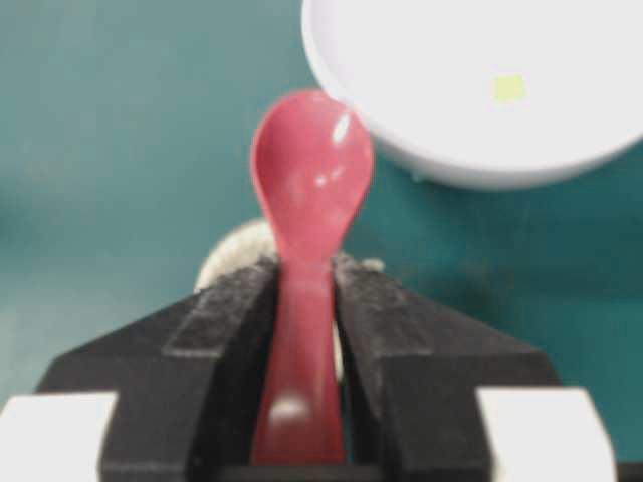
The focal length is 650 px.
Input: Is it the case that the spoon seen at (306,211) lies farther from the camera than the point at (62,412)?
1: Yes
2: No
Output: 1
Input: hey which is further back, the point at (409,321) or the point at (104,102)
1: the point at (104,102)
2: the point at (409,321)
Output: 1
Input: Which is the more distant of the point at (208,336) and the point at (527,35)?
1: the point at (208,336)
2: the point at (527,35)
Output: 2
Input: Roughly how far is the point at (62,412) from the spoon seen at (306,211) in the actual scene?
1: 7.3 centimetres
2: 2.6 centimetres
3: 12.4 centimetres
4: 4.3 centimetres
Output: 3
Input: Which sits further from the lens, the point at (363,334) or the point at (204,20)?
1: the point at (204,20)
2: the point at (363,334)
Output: 1
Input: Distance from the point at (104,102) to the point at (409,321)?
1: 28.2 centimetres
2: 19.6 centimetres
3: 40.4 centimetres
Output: 1
